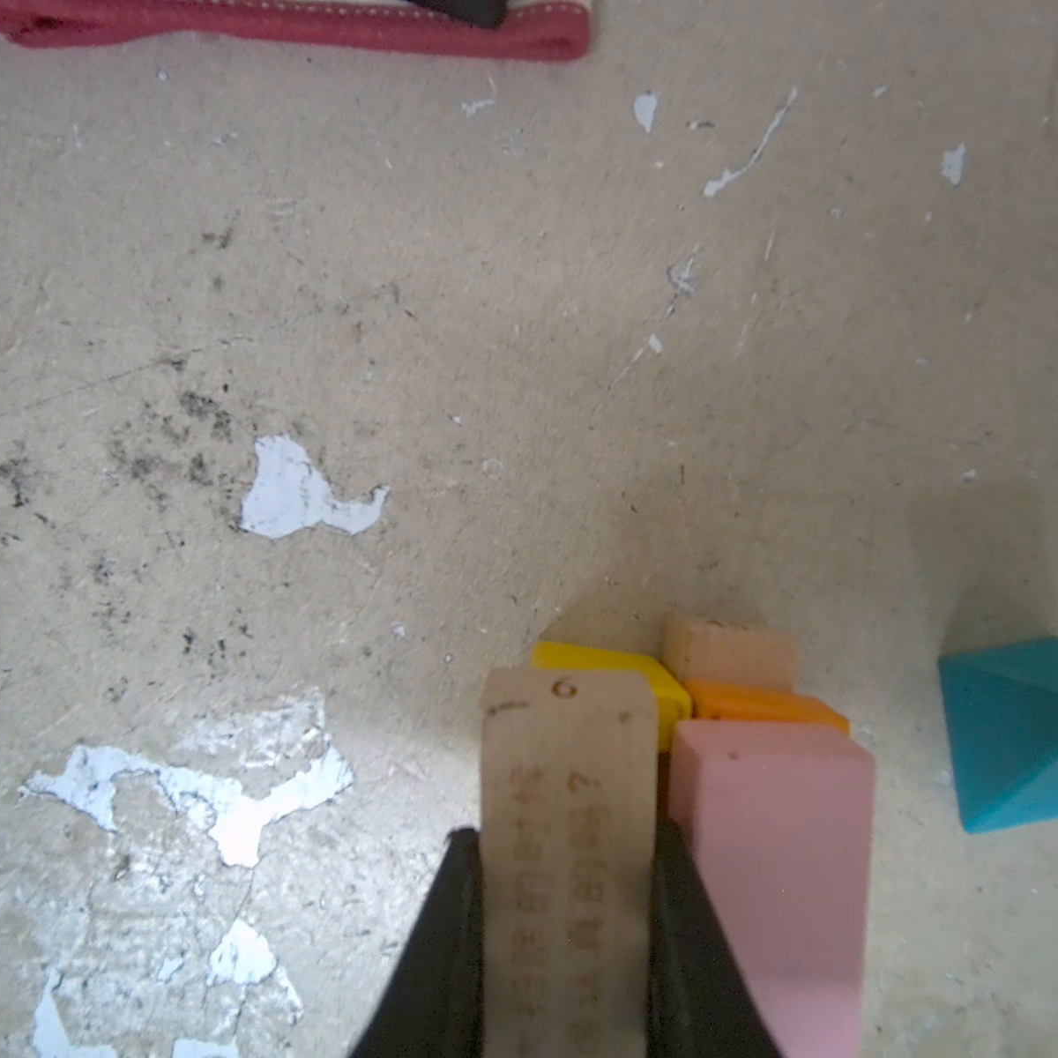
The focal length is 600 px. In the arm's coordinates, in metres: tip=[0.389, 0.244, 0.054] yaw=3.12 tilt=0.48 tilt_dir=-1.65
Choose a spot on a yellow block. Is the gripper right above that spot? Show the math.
Yellow block: pixel (677, 699)
Going straight down, the gripper lands at: (542, 866)
Gap right in the image ≈ 0.025 m
Gap up in the image ≈ 0.021 m
Image right, in the arm's axes = (cos(yaw), sin(yaw)) = (cos(3.12), sin(3.12)) = (-1.000, 0.022)
Image up, in the arm's axes = (-sin(yaw), cos(yaw)) = (-0.022, -1.000)
Move = gap right × image right + gap up × image up = 0.025 × (-1.000, 0.022) + 0.021 × (-0.022, -1.000) = (-0.025, -0.020) m
New position = tip + move = (0.389, 0.244) + (-0.025, -0.020) = (0.364, 0.224) m
Length of the move = √((-0.025)² + (-0.020)²) = 0.032 m
Lined up (within 0.02 m)? 0.032 ≥ 0.02, so no
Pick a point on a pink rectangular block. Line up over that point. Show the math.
Pink rectangular block: pixel (771, 787)
Going straight down, the gripper lands at: (542, 866)
Gap right in the image ≈ 0.036 m
Gap up in the image ≈ 0.012 m
Image right, in the arm's axes = (cos(yaw), sin(yaw)) = (cos(3.12), sin(3.12)) = (-1.000, 0.022)
Image up, in the arm's axes = (-sin(yaw), cos(yaw)) = (-0.022, -1.000)
Move = gap right × image right + gap up × image up = 0.036 × (-1.000, 0.022) + 0.012 × (-0.022, -1.000) = (-0.036, -0.011) m
New position = tip + move = (0.389, 0.244) + (-0.036, -0.011) = (0.353, 0.233) m
Length of the move = √((-0.036)² + (-0.011)²) = 0.038 m
Lined up to begin with (within 0.02 m)? 0.038 ≥ 0.02, so no
